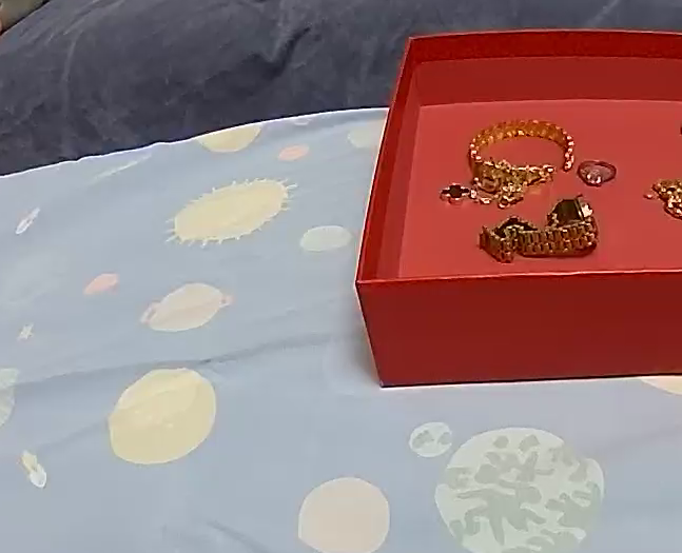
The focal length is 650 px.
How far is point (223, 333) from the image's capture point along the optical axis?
27.1cm

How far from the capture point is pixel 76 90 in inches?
34.47

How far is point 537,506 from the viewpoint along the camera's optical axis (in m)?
0.183

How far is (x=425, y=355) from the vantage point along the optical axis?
0.220 meters

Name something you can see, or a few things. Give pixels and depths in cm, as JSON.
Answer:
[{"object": "shallow red cardboard tray", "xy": [666, 334], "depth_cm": 19.8}]

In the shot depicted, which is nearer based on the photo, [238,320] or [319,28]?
[238,320]

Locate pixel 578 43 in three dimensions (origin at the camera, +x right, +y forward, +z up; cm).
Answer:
(13.7, 36.5, 14.8)

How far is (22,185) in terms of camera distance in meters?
0.443

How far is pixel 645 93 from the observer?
37.3 centimetres

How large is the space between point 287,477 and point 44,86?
0.874 meters

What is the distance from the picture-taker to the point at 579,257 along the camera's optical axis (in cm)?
27.0

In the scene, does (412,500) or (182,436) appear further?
(182,436)

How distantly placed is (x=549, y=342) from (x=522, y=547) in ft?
0.226

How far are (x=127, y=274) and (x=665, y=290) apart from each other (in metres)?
0.249

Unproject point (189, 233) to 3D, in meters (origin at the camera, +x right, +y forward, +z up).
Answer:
(-0.080, 0.339, 0.024)

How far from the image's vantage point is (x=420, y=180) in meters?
0.339

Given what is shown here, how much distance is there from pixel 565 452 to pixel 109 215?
290mm

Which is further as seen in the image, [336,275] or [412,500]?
[336,275]
